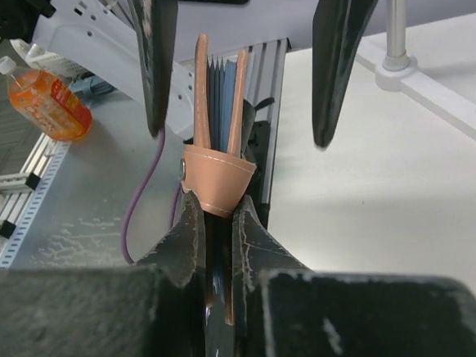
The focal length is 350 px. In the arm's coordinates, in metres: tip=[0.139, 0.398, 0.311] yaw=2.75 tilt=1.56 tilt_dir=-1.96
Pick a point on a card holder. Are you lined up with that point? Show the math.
Card holder: pixel (217, 175)
Spot straight below the gripper: (221, 201)
Gap right in the picture: about 0.011 m
Gap up in the picture: about -0.010 m (measured parallel to the ground, though from here the point appears above the landing spot)
Picture right, in the arm's axes = (cos(yaw), sin(yaw)) = (cos(2.75), sin(2.75)) = (-0.924, 0.382)
Picture up, in the arm's axes = (-sin(yaw), cos(yaw)) = (-0.382, -0.924)
Move = gap right * picture right + gap up * picture up = 0.011 * (-0.924, 0.382) + (-0.010) * (-0.382, -0.924) = (-0.006, 0.013) m
Goal = tip + move = (0.139, 0.398) + (-0.006, 0.013) = (0.133, 0.411) m
Distance to move = sqrt((-0.006)^2 + 0.013^2) = 0.014 m
Lined up (within 0.02 m)? 0.014 < 0.02, so yes
